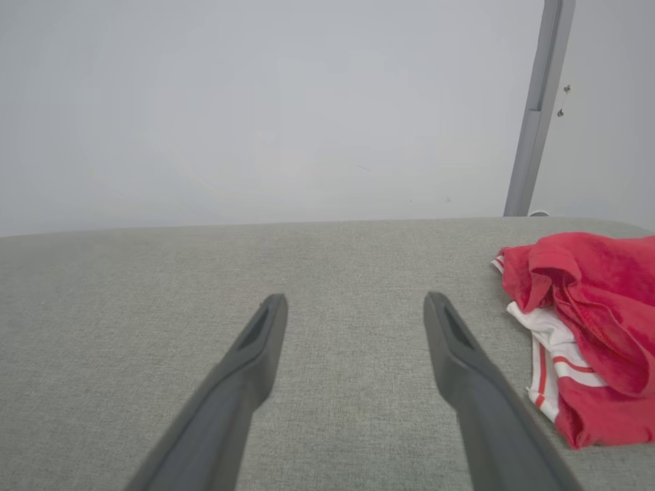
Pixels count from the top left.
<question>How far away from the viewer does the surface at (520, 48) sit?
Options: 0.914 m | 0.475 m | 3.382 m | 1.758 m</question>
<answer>0.475 m</answer>
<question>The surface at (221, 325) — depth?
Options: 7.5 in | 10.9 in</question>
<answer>10.9 in</answer>
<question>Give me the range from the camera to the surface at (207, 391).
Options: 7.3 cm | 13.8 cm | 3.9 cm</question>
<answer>7.3 cm</answer>
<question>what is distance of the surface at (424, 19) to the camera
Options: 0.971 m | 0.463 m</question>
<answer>0.463 m</answer>
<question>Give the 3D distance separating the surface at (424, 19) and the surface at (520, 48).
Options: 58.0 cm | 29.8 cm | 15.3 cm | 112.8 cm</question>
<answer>15.3 cm</answer>
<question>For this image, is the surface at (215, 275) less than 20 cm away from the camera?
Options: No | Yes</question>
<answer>No</answer>
